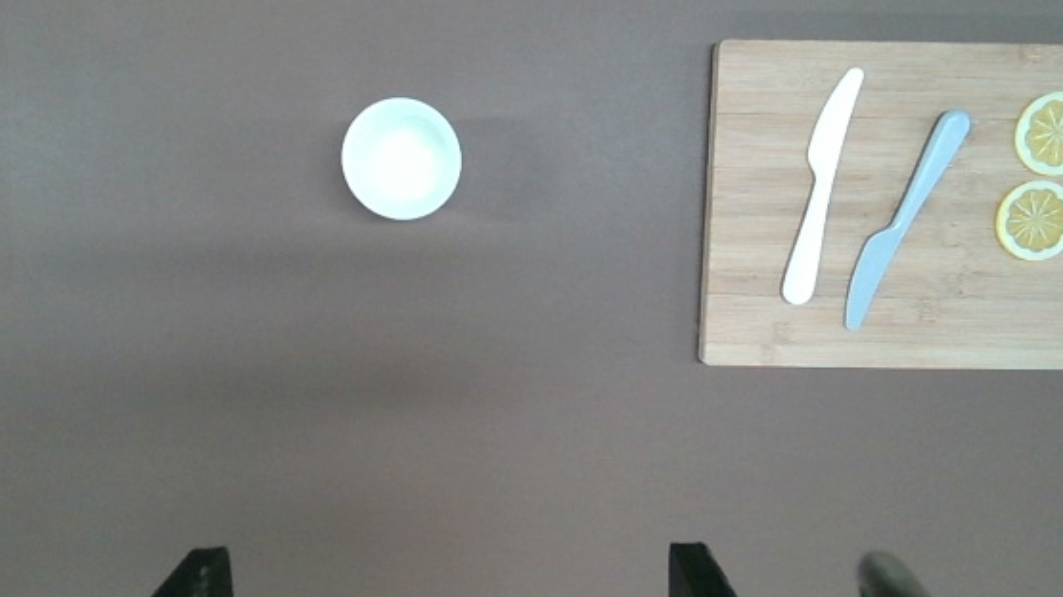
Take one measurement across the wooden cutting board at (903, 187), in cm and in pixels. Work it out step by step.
Real size ≈ 23.8 cm
Edge pixels: (902, 368), (905, 43)
Apparent size = √((905 - 902)² + (368 - 43)²) = 325 px
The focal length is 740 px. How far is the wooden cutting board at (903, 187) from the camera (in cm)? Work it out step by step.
Distance = focal length · real size / apparent size = 740 · 23.8 / 325 = 54.2 cm
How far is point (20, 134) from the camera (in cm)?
55.2
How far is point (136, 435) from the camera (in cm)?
58.3
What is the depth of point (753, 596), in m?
0.595
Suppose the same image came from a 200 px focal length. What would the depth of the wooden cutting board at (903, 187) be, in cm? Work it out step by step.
Distance = focal length · real size / apparent size = 200 · 23.8 / 325 = 14.6 cm
